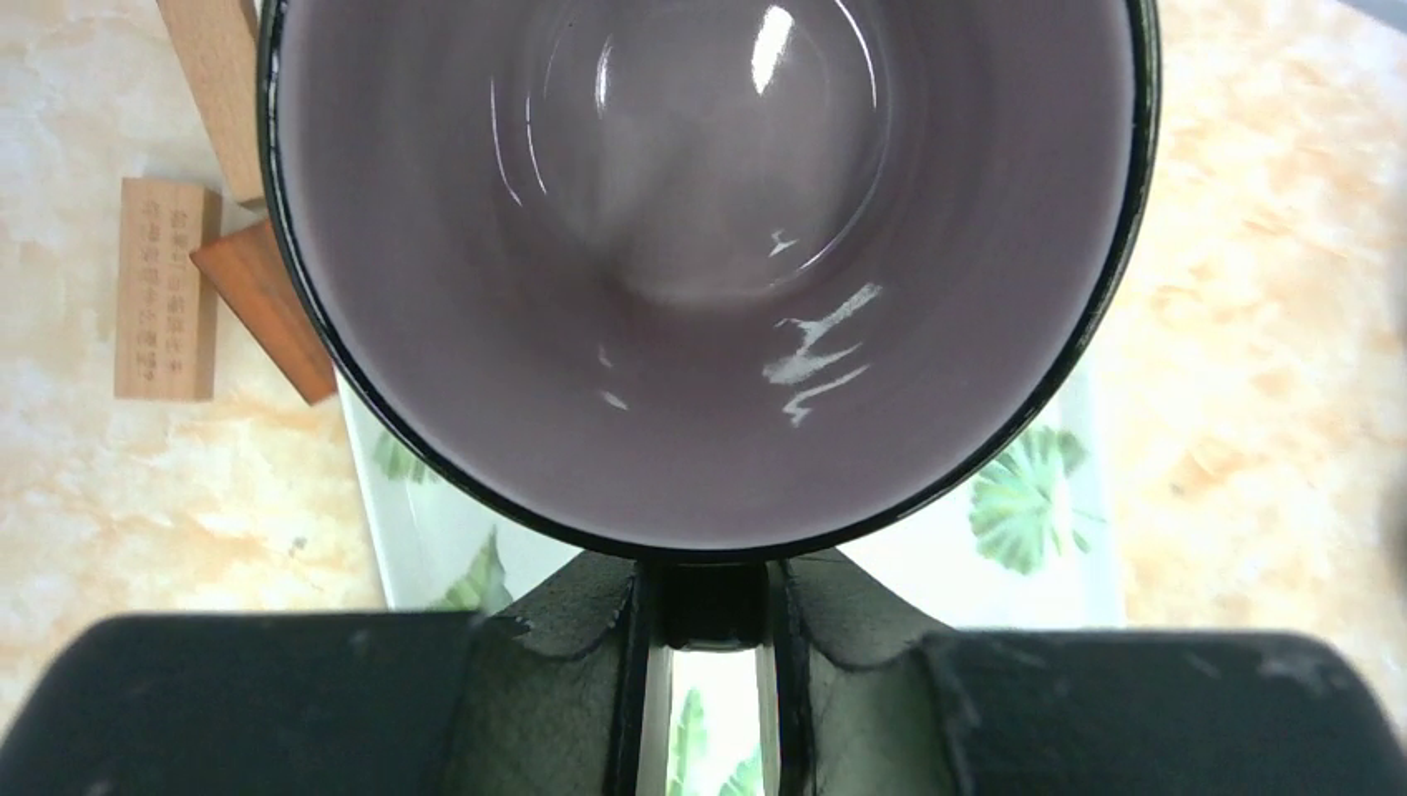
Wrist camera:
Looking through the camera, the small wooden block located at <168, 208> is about 24 centimeters away.
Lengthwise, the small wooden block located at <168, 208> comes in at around 7 centimeters.
